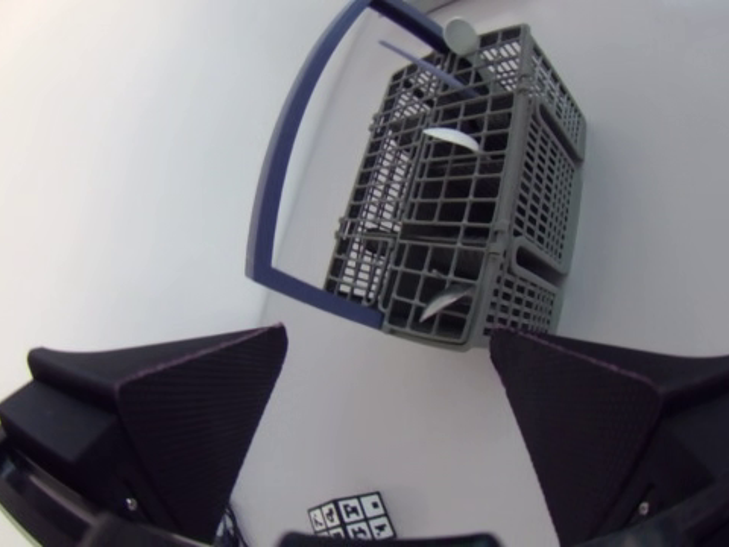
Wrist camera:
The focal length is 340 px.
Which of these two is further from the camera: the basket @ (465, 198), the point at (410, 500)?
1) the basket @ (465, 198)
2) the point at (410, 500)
2
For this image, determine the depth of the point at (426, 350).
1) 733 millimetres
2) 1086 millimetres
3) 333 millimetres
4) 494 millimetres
3
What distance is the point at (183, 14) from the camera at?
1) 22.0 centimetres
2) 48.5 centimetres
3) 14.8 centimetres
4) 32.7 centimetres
2
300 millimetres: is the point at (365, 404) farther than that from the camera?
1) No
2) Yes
2
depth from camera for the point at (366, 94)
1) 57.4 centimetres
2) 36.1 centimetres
1
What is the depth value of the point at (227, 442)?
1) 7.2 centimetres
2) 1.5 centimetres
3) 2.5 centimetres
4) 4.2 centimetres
1
